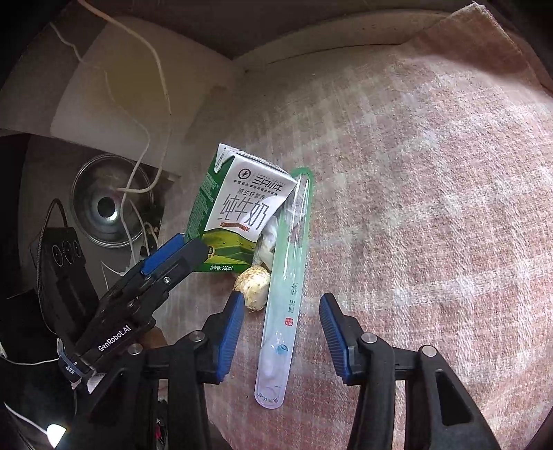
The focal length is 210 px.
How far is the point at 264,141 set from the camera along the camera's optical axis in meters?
0.246

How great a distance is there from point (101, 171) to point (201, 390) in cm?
66.0

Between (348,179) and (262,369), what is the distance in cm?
17.6

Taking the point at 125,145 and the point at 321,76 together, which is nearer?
the point at 321,76

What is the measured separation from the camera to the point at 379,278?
0.123 metres

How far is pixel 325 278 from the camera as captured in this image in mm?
157

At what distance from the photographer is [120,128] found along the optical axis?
0.277 m

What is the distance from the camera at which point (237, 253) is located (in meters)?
0.195

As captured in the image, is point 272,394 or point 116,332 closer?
point 116,332

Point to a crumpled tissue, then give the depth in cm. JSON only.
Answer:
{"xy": [268, 239], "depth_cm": 19.6}

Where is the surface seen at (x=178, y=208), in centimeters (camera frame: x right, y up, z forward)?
(-20.4, 6.4, 40.0)

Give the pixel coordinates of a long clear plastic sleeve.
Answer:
(285,294)

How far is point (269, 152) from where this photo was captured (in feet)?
0.774

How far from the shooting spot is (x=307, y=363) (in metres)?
0.144

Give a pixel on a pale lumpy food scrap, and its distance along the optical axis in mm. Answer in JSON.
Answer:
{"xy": [254, 286], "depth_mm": 175}

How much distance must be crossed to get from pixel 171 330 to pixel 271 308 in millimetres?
302

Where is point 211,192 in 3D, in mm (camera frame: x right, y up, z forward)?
(-51, 35, 153)

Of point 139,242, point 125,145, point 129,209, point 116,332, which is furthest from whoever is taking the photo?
point 139,242

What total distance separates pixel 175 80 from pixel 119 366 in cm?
45.4

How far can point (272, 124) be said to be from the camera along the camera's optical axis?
242 mm
